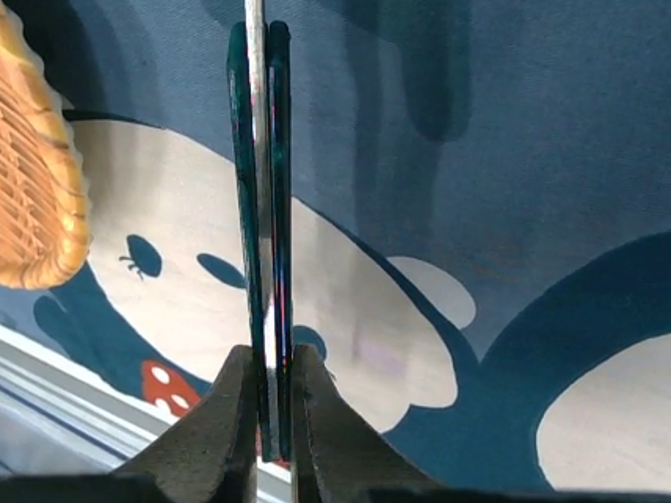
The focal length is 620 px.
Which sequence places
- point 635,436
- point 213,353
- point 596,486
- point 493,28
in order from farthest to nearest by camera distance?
point 213,353 > point 596,486 > point 635,436 > point 493,28

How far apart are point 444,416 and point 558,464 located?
30mm

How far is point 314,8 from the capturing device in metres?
0.097

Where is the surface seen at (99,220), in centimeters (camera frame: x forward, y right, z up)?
(17.9, -7.0, 0.9)

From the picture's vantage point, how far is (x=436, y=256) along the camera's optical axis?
0.124 m

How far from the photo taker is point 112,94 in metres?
0.135

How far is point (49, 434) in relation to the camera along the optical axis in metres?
0.469

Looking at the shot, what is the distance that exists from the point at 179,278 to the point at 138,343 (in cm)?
7.1

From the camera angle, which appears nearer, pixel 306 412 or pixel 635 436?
pixel 306 412

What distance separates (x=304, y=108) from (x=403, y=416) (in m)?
0.101

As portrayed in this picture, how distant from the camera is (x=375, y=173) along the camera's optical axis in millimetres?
116

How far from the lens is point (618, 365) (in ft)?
0.402

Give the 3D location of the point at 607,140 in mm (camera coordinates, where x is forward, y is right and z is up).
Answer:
(91, 39, 16)

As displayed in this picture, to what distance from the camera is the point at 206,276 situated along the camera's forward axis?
0.571 feet

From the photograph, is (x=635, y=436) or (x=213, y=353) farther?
(x=213, y=353)

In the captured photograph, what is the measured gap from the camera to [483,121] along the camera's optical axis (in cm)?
9.8

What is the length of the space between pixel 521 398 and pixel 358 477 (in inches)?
3.19

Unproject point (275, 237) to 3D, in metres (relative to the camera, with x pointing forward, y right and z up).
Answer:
(0.110, -0.011, 0.002)

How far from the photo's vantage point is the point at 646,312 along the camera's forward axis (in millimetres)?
110

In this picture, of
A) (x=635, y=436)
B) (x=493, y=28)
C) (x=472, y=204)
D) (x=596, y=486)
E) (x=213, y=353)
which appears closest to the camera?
(x=493, y=28)

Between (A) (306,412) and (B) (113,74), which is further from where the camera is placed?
(B) (113,74)

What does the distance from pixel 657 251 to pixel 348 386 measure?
0.102 meters

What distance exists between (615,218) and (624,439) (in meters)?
0.063
